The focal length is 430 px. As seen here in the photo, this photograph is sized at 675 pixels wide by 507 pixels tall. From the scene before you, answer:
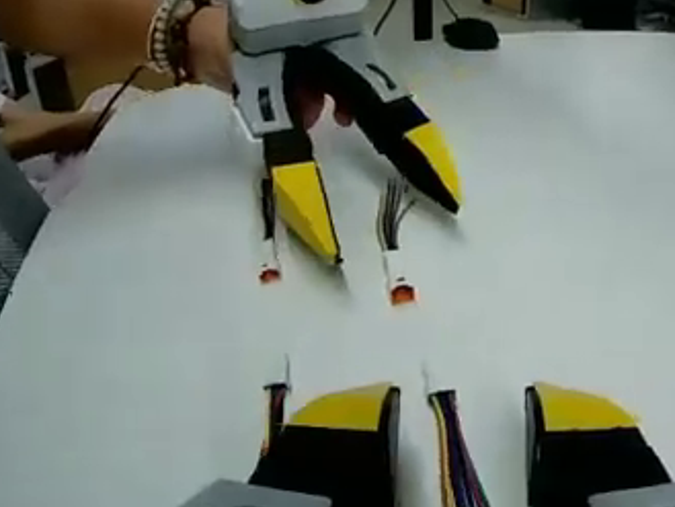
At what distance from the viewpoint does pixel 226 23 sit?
243 millimetres

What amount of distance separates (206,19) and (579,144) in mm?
284

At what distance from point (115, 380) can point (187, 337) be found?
4.4 centimetres

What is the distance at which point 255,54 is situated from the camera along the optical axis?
0.764 feet

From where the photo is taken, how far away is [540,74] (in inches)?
16.30

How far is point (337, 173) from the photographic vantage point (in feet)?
0.96

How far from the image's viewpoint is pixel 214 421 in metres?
0.16

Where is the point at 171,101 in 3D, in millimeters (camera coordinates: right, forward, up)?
(-214, 489, 175)

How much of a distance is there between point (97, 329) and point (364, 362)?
14.6cm

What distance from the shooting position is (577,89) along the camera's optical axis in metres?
0.37

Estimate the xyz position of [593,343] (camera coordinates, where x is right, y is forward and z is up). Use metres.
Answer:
(0.103, 0.155, -0.041)

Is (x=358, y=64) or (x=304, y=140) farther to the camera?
(x=358, y=64)

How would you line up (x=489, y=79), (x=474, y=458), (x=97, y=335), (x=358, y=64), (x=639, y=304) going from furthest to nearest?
1. (x=489, y=79)
2. (x=358, y=64)
3. (x=97, y=335)
4. (x=639, y=304)
5. (x=474, y=458)

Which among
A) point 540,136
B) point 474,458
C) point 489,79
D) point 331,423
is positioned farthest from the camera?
point 489,79

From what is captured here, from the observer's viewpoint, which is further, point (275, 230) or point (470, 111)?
point (470, 111)

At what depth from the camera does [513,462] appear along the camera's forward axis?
5.01 inches

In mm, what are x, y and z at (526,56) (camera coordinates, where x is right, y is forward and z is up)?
(230, 470, 249)

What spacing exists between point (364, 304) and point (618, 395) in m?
0.12

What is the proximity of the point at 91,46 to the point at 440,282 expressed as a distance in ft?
0.97

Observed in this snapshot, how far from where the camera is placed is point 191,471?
145 mm

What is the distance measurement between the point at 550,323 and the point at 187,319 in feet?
0.55

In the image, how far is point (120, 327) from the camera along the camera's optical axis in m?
0.21

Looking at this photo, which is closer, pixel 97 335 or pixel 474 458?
pixel 474 458
